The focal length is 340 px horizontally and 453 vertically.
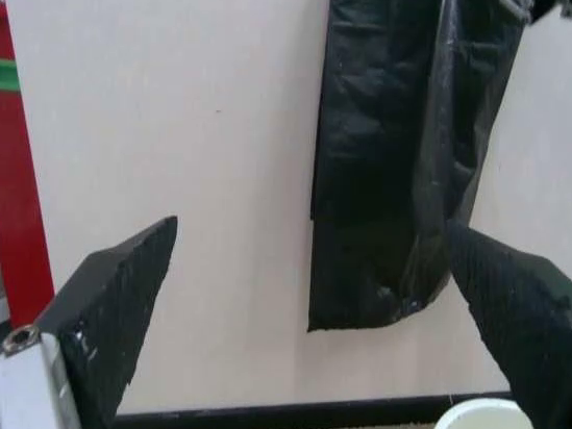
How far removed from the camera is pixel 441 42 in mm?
482

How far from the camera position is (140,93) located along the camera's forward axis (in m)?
0.490

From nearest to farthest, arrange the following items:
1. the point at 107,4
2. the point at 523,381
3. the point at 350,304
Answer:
the point at 523,381 < the point at 107,4 < the point at 350,304

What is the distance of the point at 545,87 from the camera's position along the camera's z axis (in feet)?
1.912

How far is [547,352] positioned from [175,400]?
0.671m

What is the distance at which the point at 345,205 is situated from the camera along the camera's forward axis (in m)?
0.510

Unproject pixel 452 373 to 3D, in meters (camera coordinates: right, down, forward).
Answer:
(0.362, 0.259, 0.722)

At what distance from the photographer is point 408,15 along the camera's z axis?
0.468 metres

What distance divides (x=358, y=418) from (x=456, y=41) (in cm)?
56.7

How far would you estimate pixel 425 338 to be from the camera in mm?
688

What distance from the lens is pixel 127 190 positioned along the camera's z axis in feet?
1.719

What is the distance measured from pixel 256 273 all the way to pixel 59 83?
36.6 centimetres

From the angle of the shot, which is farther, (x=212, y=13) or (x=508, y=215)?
(x=508, y=215)

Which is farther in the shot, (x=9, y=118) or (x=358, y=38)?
(x=9, y=118)

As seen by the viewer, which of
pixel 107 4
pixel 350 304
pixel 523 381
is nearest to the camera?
pixel 523 381

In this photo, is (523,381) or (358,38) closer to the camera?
(523,381)

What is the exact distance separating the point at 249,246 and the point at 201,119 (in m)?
0.176

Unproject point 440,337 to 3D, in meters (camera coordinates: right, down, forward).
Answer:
(0.320, 0.192, 0.692)

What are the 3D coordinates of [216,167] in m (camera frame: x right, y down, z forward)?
(-0.110, -0.056, 0.536)

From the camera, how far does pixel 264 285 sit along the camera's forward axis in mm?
603

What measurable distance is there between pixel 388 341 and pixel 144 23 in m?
0.598

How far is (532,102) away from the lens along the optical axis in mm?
587

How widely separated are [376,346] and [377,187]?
11.34 inches
